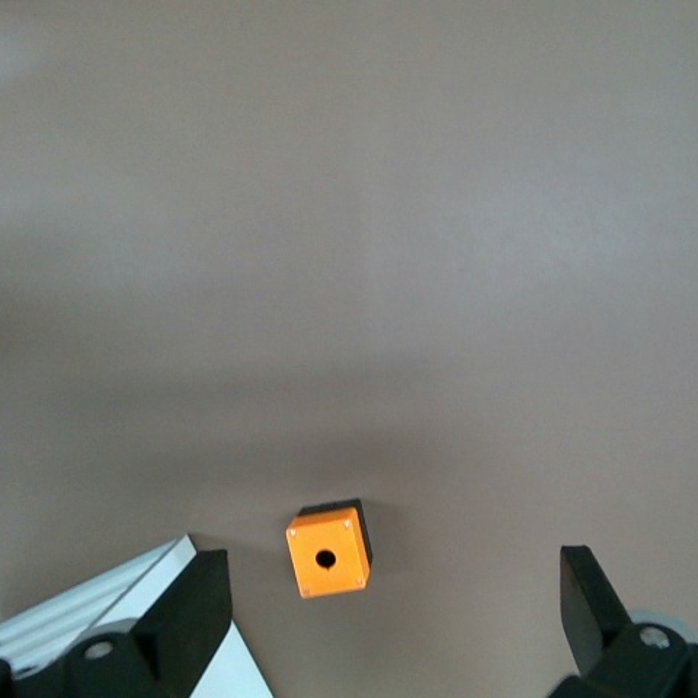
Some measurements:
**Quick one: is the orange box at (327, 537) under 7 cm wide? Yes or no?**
No

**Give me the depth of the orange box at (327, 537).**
59.8 cm

